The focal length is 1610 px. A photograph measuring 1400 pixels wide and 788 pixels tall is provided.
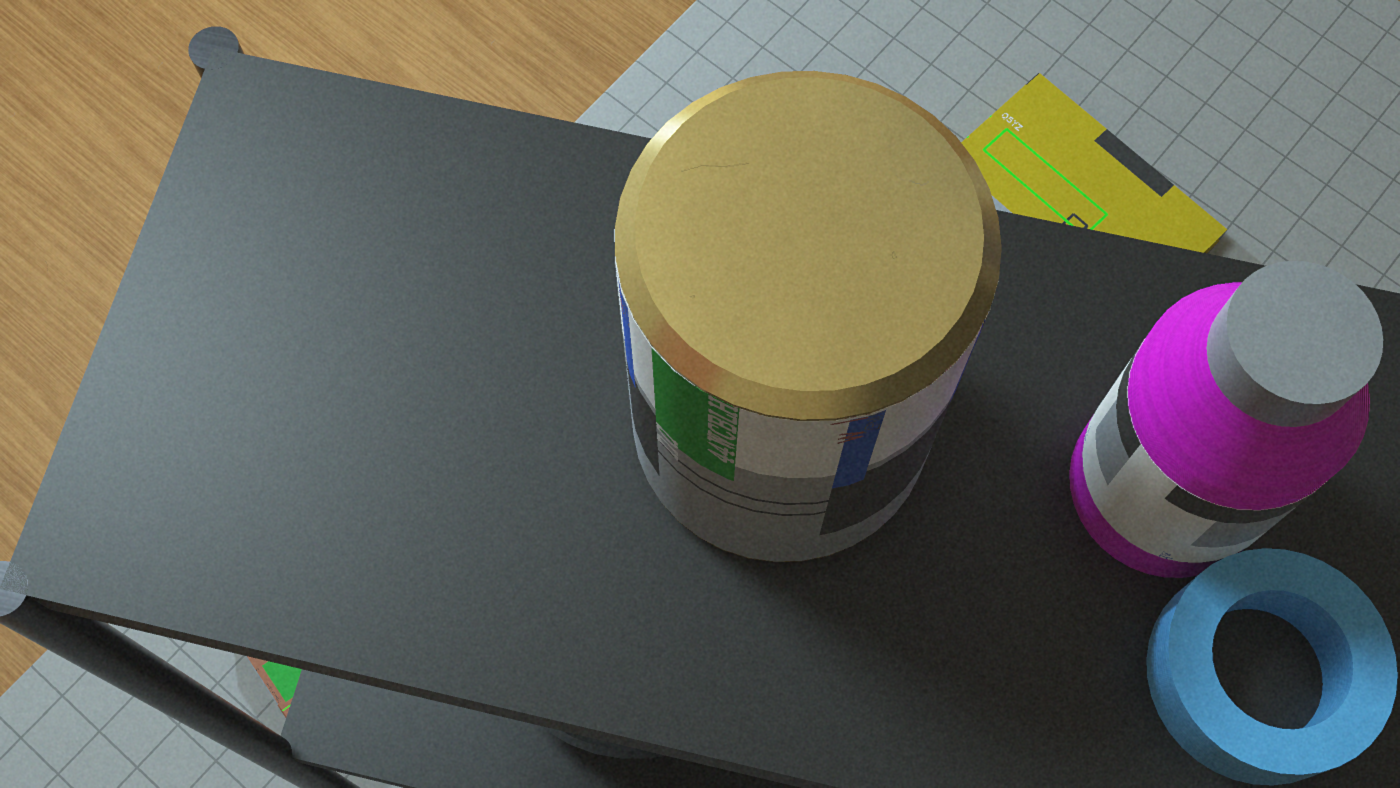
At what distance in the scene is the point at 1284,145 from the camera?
3.543ft

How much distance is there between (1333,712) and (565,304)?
0.209 meters

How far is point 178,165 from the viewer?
43.3cm

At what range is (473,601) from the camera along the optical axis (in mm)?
391

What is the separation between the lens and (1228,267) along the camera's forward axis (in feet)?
1.389

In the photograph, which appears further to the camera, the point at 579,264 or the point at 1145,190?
the point at 1145,190

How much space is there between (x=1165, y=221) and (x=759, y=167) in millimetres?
789

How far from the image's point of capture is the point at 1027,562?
395mm

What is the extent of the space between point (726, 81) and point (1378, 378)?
731mm

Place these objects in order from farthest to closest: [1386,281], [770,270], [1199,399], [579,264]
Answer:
[1386,281] → [579,264] → [1199,399] → [770,270]

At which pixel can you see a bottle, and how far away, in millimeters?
(1227, 418), 322 millimeters

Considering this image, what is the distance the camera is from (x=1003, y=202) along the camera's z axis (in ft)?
3.428

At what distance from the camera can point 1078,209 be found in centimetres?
104.3

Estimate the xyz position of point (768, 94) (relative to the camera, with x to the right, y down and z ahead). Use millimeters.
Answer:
(13, -58, 315)

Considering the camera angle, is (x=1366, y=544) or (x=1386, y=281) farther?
(x=1386, y=281)

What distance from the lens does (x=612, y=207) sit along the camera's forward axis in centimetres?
42.9

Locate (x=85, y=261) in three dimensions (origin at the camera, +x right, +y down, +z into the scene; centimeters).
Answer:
(-65.2, -14.1, 171.1)

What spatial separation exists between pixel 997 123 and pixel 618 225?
0.800 metres
